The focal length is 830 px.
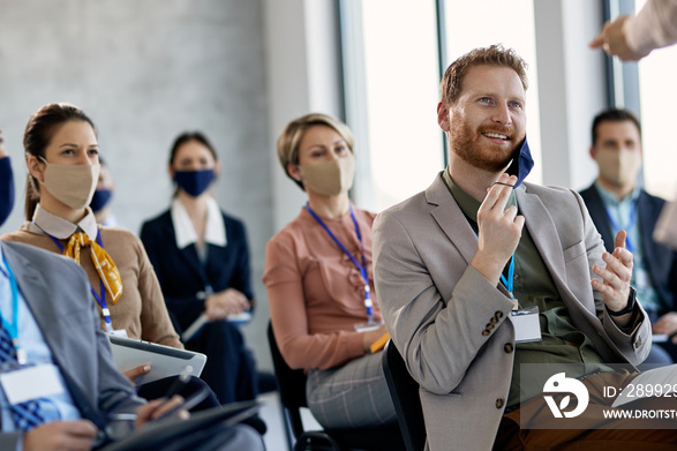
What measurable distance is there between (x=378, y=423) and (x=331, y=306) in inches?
26.2

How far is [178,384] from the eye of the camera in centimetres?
207

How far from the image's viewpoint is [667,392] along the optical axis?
6.53 feet

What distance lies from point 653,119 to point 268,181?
3.91m

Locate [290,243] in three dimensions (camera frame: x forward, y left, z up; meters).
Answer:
(3.43, 0.20, -0.08)

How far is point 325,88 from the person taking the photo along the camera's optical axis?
747cm

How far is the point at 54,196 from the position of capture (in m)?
2.88

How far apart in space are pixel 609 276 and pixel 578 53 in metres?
2.97

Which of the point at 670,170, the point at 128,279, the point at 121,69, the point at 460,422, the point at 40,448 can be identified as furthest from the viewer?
the point at 121,69

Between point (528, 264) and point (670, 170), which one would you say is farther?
point (670, 170)

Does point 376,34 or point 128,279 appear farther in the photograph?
point 376,34

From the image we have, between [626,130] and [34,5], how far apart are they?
493 cm

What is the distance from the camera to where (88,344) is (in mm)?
1945

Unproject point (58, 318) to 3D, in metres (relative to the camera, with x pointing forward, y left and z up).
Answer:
(1.91, 0.65, -0.22)

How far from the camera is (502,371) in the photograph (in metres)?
2.06

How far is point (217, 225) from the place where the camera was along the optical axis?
5.41 m

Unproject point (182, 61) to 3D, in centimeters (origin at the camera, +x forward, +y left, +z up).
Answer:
(744, 140, 148)

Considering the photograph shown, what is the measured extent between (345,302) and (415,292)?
1235mm

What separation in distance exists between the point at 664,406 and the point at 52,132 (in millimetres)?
2147

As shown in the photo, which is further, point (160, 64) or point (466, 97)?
point (160, 64)

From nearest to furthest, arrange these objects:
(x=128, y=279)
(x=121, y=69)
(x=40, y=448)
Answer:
(x=40, y=448) < (x=128, y=279) < (x=121, y=69)

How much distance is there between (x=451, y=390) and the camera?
207cm

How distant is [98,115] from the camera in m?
7.02
